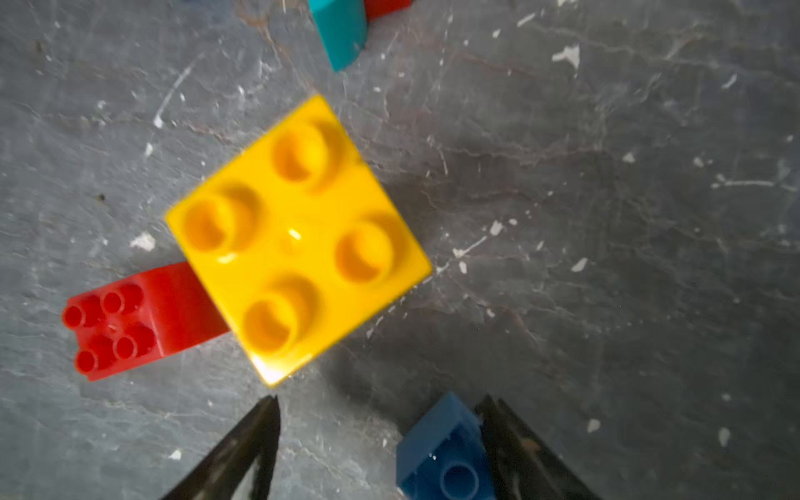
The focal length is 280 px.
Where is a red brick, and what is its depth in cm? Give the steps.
Pixel: (130, 325)
Opposite edges: (126, 278), (156, 360)
Apparent span = sqrt((156 - 126)^2 + (360 - 278)^2) = 87 px
True span ≈ 3.1 cm
Distance = focal length * true span / apparent span = 280 * 3.1 / 87 = 10.0 cm
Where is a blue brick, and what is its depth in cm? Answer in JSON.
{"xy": [437, 454], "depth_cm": 9.5}
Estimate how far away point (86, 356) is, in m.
0.107
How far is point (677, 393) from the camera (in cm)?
11.2
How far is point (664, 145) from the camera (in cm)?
11.2
